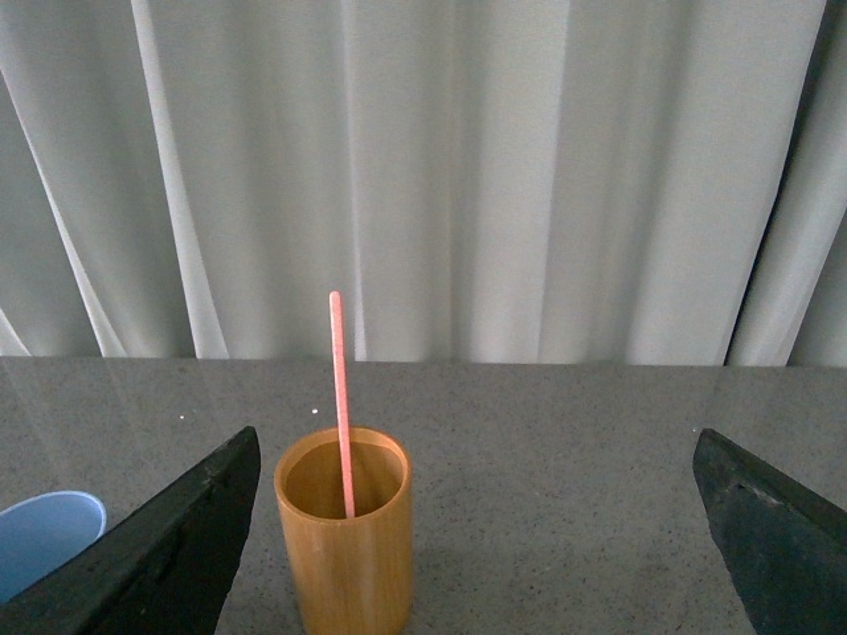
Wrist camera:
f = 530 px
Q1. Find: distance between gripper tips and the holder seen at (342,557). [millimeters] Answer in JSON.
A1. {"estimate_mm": 224}

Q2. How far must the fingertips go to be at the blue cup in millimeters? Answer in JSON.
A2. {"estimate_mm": 348}

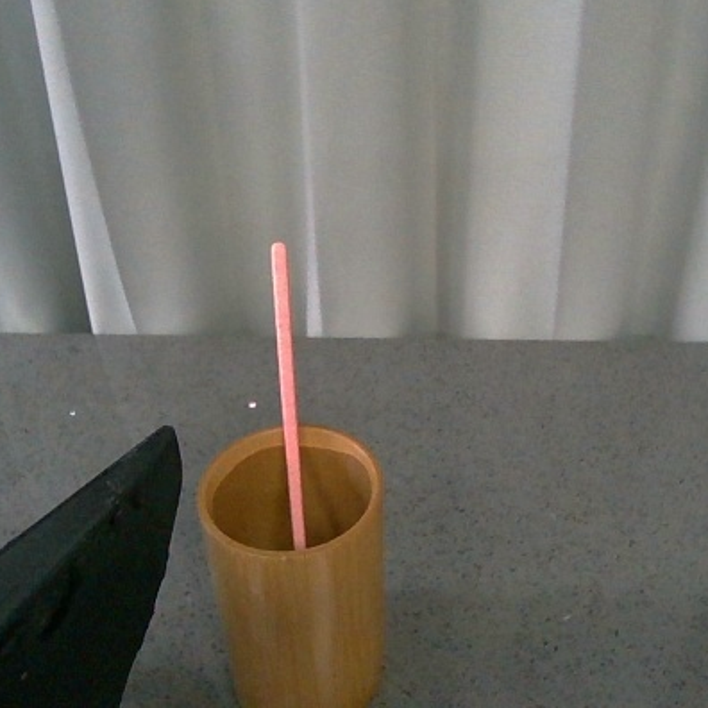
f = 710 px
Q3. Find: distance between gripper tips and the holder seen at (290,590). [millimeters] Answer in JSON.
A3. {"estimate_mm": 218}

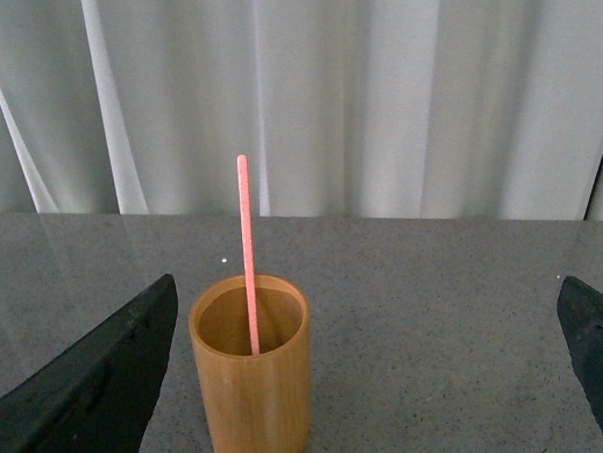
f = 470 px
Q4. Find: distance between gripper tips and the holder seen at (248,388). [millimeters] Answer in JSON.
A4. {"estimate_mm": 223}

